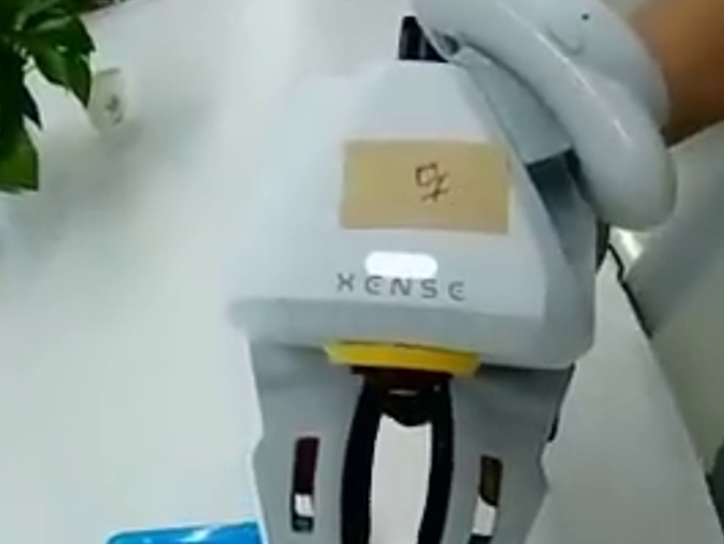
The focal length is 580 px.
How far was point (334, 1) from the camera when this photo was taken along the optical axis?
108.7cm

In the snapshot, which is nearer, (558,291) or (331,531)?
(558,291)

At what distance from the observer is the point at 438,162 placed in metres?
0.09

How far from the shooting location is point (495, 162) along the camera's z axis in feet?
0.29

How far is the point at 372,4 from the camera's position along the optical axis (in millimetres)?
1047

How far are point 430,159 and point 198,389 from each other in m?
0.34

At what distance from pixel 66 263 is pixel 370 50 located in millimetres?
540

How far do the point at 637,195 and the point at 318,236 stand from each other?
0.05m

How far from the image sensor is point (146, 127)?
730mm

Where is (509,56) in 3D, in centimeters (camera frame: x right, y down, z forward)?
(2.4, -3.7, 9.0)

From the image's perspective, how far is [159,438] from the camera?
0.36 meters

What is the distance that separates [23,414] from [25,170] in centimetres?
25.4

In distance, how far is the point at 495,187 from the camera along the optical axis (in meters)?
0.09

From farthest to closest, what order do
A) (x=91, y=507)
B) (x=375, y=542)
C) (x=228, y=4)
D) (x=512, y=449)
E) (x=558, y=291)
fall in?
(x=228, y=4) → (x=91, y=507) → (x=375, y=542) → (x=512, y=449) → (x=558, y=291)

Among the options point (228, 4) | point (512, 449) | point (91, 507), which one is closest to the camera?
point (512, 449)

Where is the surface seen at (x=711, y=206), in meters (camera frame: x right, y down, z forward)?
(0.244, -0.061, 0.357)

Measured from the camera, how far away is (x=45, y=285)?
507 mm

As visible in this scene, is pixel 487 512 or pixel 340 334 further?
pixel 487 512

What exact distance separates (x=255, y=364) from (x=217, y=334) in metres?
0.28

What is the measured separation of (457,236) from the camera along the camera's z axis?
0.09 m

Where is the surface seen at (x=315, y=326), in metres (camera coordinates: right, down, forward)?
(-0.007, 0.009, 0.091)

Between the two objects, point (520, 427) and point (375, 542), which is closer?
point (520, 427)

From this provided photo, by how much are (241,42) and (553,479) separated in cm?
88.9
